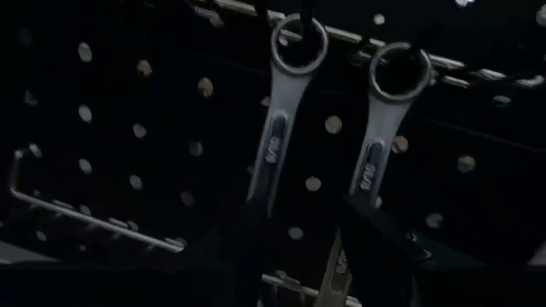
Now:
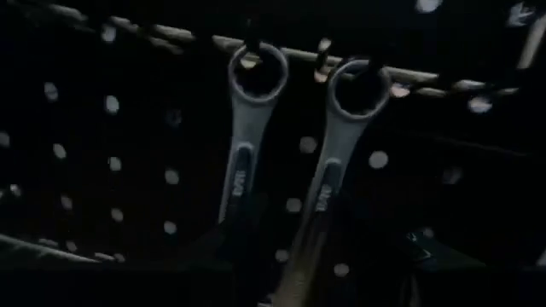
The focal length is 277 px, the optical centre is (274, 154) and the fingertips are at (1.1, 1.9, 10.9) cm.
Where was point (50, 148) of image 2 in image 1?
[76, 110]
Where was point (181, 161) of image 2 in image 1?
[206, 134]
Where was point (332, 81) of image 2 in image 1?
[373, 62]
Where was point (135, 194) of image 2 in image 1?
[156, 162]
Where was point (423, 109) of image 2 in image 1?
[447, 98]
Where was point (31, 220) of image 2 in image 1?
[47, 182]
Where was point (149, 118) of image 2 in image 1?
[181, 87]
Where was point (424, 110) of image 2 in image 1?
[447, 98]
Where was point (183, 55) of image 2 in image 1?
[224, 27]
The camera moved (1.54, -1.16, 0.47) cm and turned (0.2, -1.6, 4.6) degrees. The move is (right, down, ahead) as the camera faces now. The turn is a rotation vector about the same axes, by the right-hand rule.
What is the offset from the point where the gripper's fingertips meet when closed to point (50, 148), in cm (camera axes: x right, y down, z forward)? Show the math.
In image 1: (76, 110)
Lens distortion: small
Without the rotation = (76, 110) rotated by (-0.2, 1.6, -4.6) degrees = (85, 127)
Shift in x = 85 − 50 = 35 px
Pixels from centre = 85 − 274 = -189 px
Depth = (focal length × move right − pixels from centre × move ahead) / shift = (277 × 1.54 − (-189) × 0.47) / 35 = (426.58 − (-88.83)) / 35 = 515.41 / 35 = 14.7 cm
Right of the camera ≈ -12.1 cm
Down from the camera ≈ -0.3 cm
From the fingertips = (right, down, depth) − fingertips = (-12.1, -0.3, 14.7) − (1.1, 1.9, 10.9) = (-13.2, -2.2, 3.8) cm
Between the fingers? no
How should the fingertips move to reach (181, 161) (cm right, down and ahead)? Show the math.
In image 1: (206, 134)
Lens distortion: small
Without the rotation = (206, 134) rotated by (-0.2, 1.6, -4.6) degrees = (213, 140)
Shift in x = 213 − 181 = 32 px
Pixels from centre = 213 − 274 = -61 px
Depth = (focal length × move right − pixels from centre × move ahead) / shift = (277 × 1.54 − (-61) × 0.47) / 32 = (426.58 − (-28.67)) / 32 = 455.25 / 32 = 14.2 cm
Right of the camera = (x − centre x) × depth / focal length = (181 − 274) × 14.2 / 277 = -4.8 cm
Down from the camera = (y − centre y) × depth / focal length = (161 − 154) × 14.2 / 277 = 0.4 cm
From the fingertips = (right, down, depth) − fingertips = (-4.8, 0.4, 14.2) − (1.1, 1.9, 10.9) = (-5.9, -1.5, 3.3) cm
Between the fingers? no
